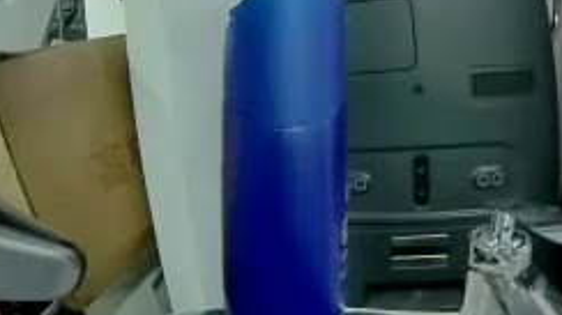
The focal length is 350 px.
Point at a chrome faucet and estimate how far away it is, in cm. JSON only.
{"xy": [500, 256], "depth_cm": 19.5}
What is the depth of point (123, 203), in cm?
64.6
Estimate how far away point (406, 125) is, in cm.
55.6
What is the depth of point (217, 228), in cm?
73.4
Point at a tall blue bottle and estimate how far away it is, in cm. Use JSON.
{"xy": [286, 31], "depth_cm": 7.3}
